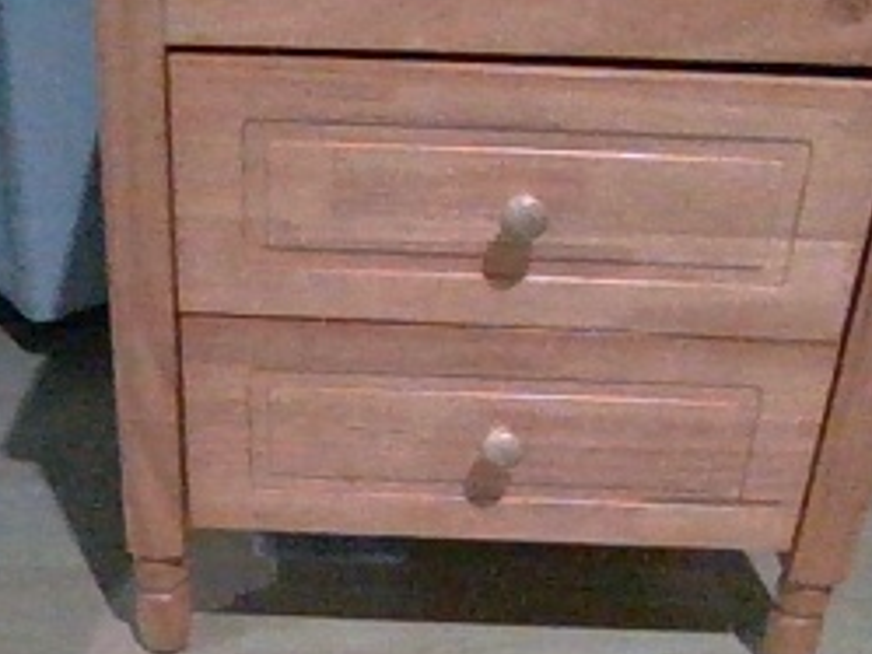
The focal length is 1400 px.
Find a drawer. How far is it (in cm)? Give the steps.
Location: (351, 190)
Edge pixels: (178, 181), (871, 210)
Span in the image = √((871 − 178)² + (210 − 181)²) = 694 px
Real span ≈ 35.6 cm
Distance from the camera = focal length × real span / span in the image = 1400 × 35.6 / 694 = 71.8 cm
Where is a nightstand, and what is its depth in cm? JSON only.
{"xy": [537, 113], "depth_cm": 69.7}
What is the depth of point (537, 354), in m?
0.765
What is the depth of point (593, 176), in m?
0.712
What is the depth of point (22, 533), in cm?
103.4
